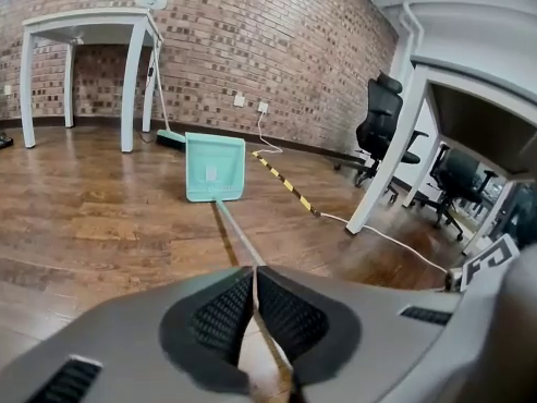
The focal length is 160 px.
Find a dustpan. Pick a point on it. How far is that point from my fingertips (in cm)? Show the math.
Where the fingertips would meet: at (258, 260), depth ≈ 11.0 cm
Dustpan: at (212, 168), depth ≈ 63.0 cm
Ahead = object depth - fingertip depth = 63.0 - 11.0 = 52.0 cm
Right of the fingertips ≈ -14.1 cm
Down from the fingertips ≈ -12.0 cm
Total distance = √(ahead² + right² + down²) = √(52.0² + (-14.1)² + (-12.0)²) = 55.2 cm
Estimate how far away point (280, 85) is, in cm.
142.3
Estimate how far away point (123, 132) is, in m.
0.732
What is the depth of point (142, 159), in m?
0.754
